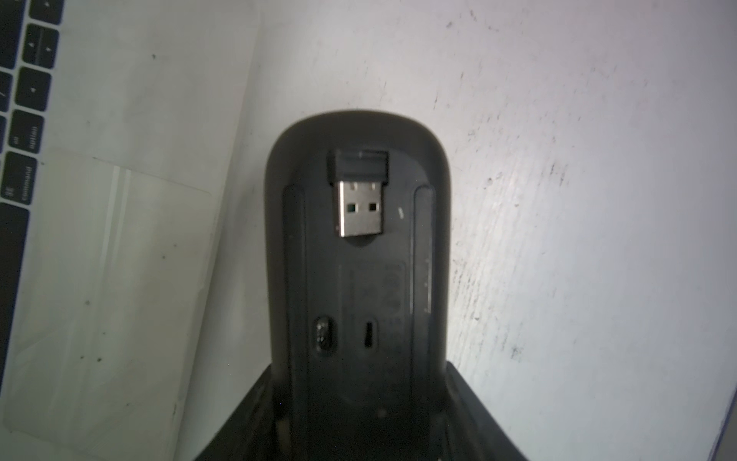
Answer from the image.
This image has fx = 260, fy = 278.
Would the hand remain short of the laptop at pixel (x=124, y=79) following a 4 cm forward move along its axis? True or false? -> true
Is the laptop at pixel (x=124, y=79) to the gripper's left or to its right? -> From what I can see, left.
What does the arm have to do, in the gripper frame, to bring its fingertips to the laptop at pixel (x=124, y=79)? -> The gripper should go 11.0 cm left, 9.1 cm up and 7.2 cm forward.
